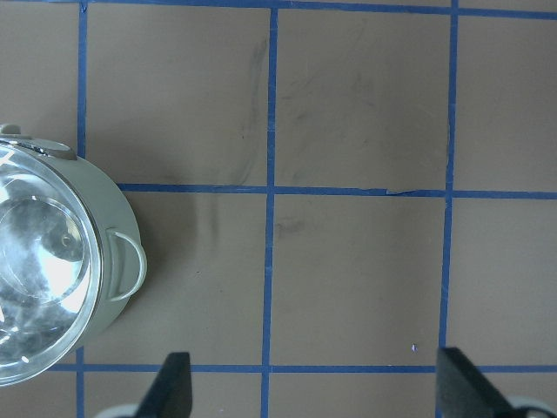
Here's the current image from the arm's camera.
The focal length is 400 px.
(1) For avoiding the pot seen at (x=74, y=261), which lateral direction is correct for the gripper?
a. right b. left
Solution: a. right
(2) Would the lid seen at (x=49, y=246) need to move right or left in this photo to end up aligned with the gripper?
a. left b. right
Solution: b. right
